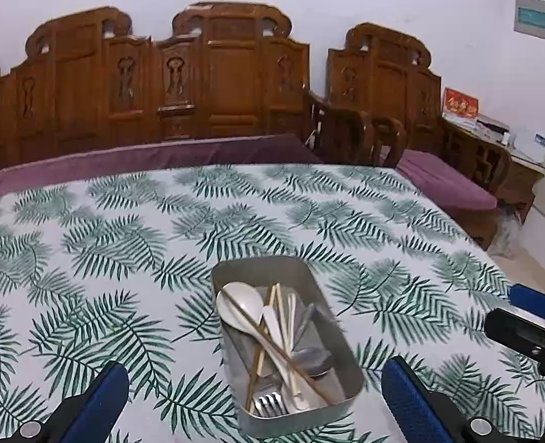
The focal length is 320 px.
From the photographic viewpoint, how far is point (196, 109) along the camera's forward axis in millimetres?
1298

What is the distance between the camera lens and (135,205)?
0.592m

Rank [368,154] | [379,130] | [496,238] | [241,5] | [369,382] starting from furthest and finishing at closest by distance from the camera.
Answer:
[496,238] > [241,5] > [379,130] > [368,154] > [369,382]

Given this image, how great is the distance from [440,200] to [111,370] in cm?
121.0

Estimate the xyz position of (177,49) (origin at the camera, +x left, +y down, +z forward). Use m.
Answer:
(0.399, -0.779, 1.199)

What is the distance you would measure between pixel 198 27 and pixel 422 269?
4.307ft

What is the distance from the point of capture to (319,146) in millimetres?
1254

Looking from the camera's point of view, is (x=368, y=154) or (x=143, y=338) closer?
(x=143, y=338)

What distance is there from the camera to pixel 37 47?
0.984 metres

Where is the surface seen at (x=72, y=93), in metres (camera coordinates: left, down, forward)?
(0.867, -0.617, 1.119)

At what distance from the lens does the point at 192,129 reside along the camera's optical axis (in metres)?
1.313

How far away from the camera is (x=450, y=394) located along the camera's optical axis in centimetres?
29.5

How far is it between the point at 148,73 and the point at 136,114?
193 mm

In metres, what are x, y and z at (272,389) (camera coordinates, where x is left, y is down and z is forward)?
(-0.001, 0.167, 0.283)

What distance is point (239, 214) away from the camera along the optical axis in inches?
23.04

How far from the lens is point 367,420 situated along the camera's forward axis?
267 mm

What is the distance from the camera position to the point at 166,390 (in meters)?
0.278

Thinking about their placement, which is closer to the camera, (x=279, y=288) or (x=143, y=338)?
(x=143, y=338)

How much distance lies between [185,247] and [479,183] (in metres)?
1.448

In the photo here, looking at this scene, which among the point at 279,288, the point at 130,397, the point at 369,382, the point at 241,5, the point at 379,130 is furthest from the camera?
the point at 241,5

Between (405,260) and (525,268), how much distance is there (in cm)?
164.0

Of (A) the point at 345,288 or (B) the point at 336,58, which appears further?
(B) the point at 336,58

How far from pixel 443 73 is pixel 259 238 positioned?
169.2 centimetres
